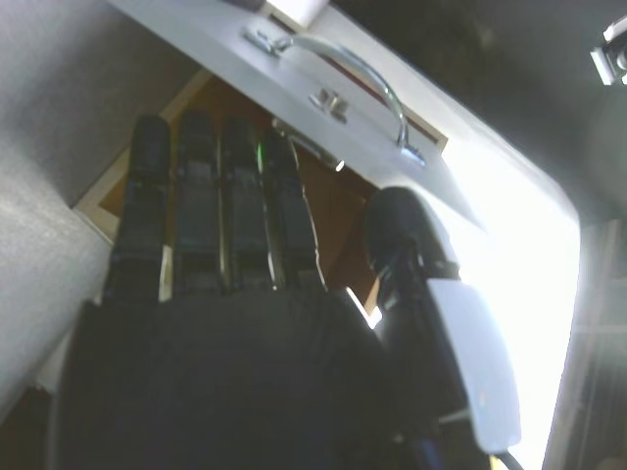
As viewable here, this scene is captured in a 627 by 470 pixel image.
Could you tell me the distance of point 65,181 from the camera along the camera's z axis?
21.3 centimetres

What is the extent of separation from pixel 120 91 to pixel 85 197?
0.285 feet

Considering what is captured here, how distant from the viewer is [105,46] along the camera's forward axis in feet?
0.570

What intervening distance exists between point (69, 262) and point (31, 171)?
0.419 ft

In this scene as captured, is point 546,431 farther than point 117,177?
Yes

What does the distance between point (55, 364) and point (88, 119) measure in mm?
320

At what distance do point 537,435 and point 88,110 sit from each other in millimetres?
771

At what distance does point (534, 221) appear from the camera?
60.2 centimetres

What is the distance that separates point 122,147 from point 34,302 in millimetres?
157

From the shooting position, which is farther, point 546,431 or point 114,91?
point 546,431

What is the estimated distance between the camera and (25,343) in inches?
11.25

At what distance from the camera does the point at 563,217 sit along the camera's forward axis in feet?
2.074

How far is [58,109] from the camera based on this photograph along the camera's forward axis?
0.170 meters

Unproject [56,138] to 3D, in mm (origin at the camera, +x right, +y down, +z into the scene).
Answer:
(-159, -70, 182)

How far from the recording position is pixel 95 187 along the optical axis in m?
0.244

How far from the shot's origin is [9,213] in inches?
7.10

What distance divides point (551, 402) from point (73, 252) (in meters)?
0.768

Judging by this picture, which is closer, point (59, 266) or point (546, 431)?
point (59, 266)

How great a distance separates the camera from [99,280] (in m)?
0.368

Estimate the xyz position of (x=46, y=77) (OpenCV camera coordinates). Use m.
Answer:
(-0.138, -0.090, 0.151)

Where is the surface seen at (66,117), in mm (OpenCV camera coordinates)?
(-150, -81, 180)
